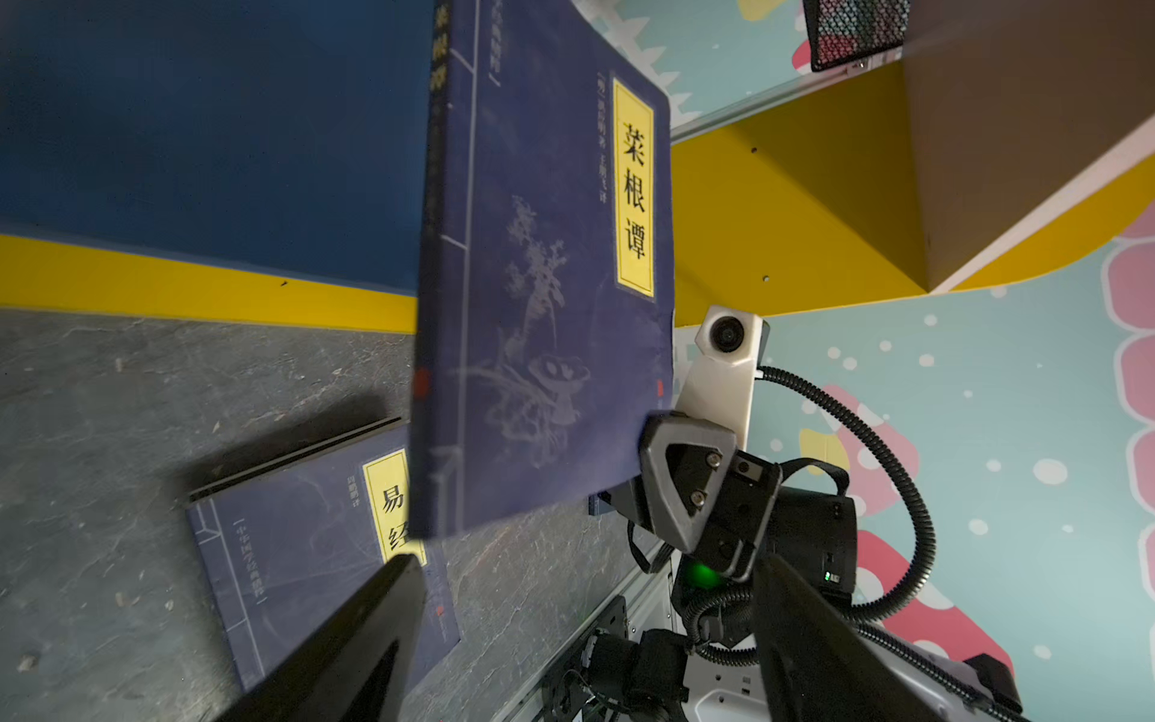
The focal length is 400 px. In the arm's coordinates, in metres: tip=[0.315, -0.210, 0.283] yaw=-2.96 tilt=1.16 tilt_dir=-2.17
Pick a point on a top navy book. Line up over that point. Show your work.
Top navy book: pixel (547, 234)
Where the gripper would land: (209, 509)
Offset right in the image ≈ 0.007 m
Offset up in the image ≈ 0.092 m
Image right, in the arm's axes = (cos(yaw), sin(yaw)) = (cos(-2.96), sin(-2.96)) = (-0.984, -0.181)
Image up, in the arm's axes = (-sin(yaw), cos(yaw)) = (0.181, -0.984)
Move = offset right × image right + offset up × image up = 0.007 × (-0.984, -0.181) + 0.092 × (0.181, -0.984) = (0.010, -0.092) m
New position = tip + move = (0.315, -0.210) + (0.010, -0.092) = (0.325, -0.302) m
Distance to move = √(0.010² + (-0.092)²) = 0.093 m
Lined up before the move (within 0.02 m)? 0.093 ≥ 0.02, so no
